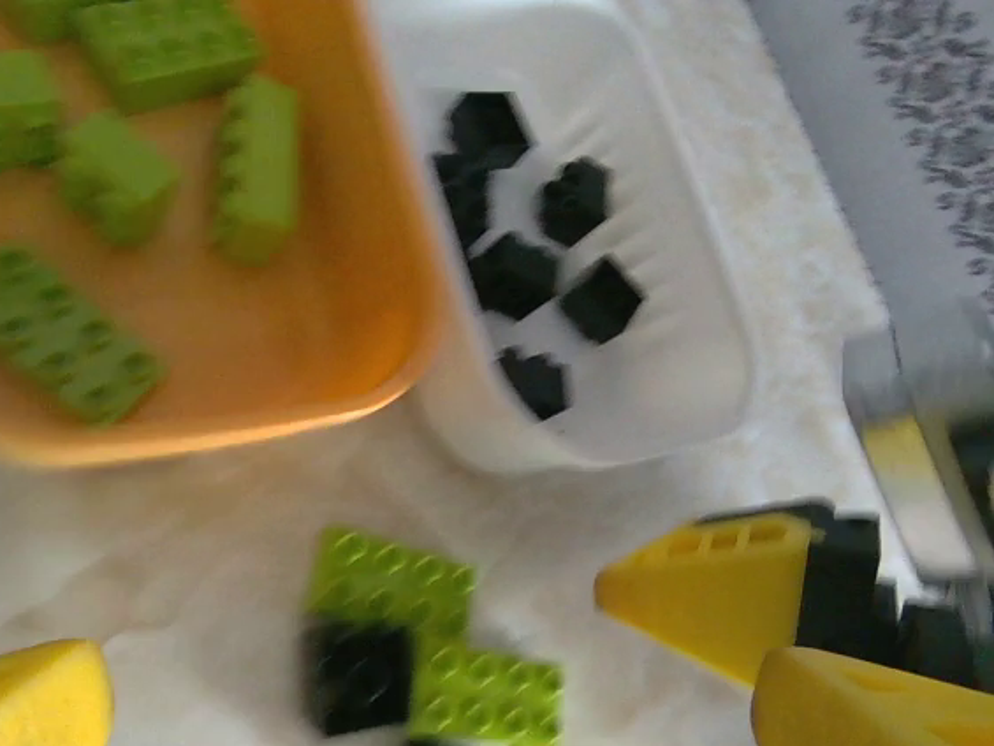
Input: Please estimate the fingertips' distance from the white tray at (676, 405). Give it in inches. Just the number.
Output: 11.0
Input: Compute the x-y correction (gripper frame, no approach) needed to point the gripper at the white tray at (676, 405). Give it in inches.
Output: right by 4.8 / down by 2.7
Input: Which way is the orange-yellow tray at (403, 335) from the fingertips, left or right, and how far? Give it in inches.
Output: left by 0.4
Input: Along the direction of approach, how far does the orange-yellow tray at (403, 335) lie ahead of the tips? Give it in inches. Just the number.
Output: 6.1
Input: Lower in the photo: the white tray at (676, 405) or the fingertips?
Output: the fingertips
